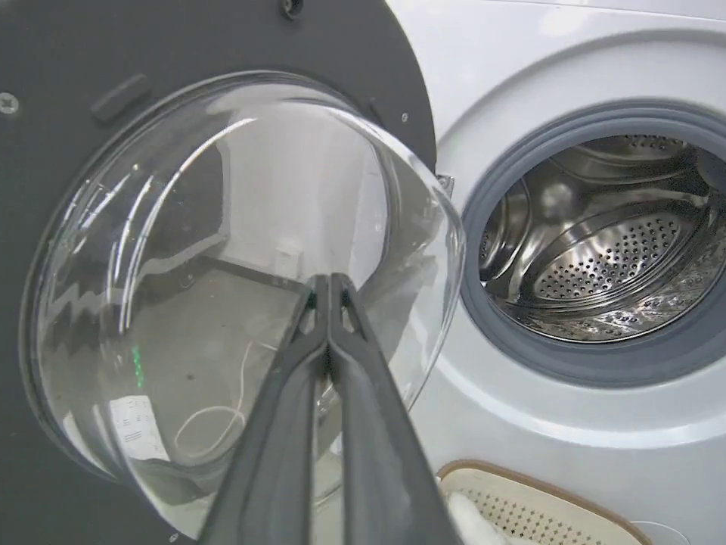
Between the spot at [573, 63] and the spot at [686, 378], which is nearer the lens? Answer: spot at [573, 63]
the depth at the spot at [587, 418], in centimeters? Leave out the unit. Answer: 50.4
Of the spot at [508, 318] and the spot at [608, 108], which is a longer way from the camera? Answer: spot at [508, 318]
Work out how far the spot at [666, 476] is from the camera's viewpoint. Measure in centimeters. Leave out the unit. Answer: 48.0
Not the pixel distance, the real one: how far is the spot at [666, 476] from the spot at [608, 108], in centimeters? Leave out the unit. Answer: 46.0
